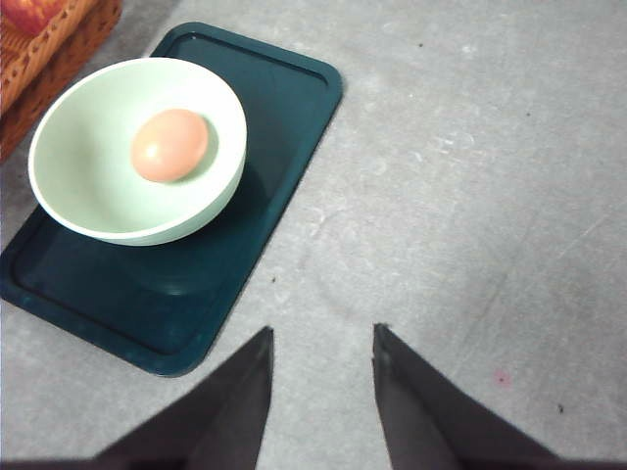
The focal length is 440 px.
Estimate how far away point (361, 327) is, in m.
0.291
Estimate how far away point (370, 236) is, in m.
0.316
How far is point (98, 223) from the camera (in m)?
0.283
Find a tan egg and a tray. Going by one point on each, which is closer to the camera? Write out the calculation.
Tan egg: pixel (169, 144), depth ≈ 30.2 cm
Tray: pixel (284, 117), depth ≈ 35.3 cm
Comparison: 30.2 < 35.3
Closer: tan egg
